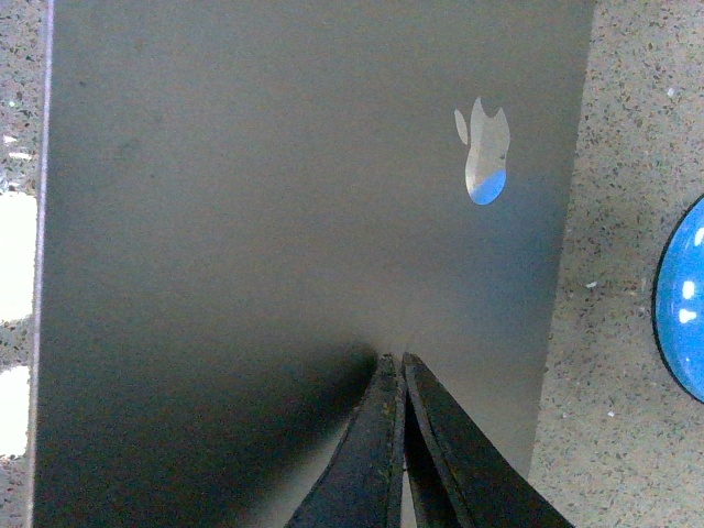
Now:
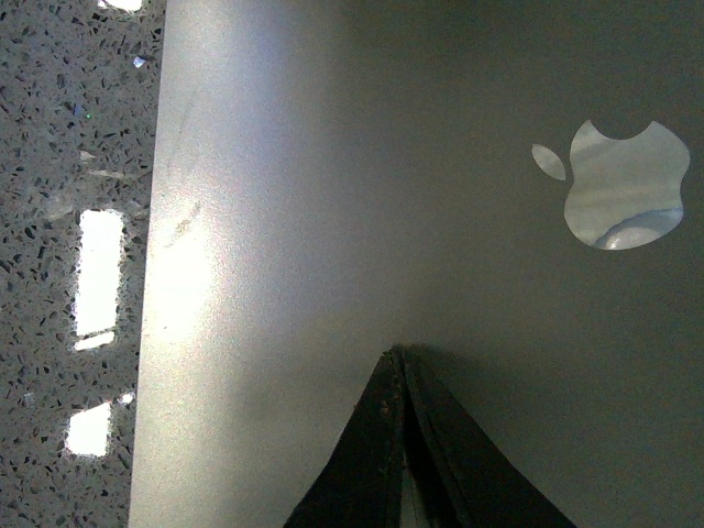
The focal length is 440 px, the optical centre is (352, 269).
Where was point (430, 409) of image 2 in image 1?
on the gripper
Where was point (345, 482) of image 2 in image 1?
on the gripper
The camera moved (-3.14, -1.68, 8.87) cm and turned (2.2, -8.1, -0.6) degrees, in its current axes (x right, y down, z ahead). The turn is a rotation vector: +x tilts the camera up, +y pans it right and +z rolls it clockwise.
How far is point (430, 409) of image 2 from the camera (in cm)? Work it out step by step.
Match in image 1: it moves with the camera, so can't triangulate
Depth ≈ 7.8 cm
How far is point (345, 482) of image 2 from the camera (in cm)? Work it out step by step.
Match in image 1: it moves with the camera, so can't triangulate
Depth ≈ 6.2 cm
